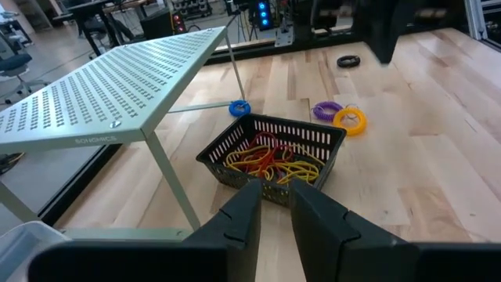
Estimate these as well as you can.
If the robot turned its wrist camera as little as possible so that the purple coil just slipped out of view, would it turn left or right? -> Left
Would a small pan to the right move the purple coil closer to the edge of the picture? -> No
